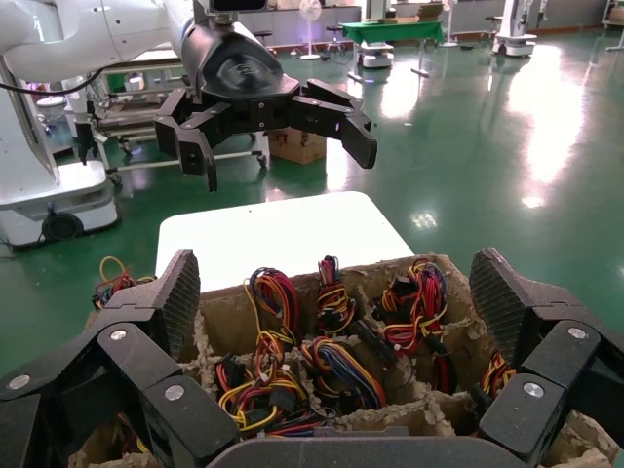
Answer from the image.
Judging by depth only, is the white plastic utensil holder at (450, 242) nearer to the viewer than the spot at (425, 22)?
not in this picture

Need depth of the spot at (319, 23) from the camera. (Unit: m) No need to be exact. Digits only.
5.3

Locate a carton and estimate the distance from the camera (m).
(395, 414), 0.3 m

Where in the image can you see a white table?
(279, 240)

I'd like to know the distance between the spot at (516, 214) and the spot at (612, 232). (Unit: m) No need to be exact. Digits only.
0.4

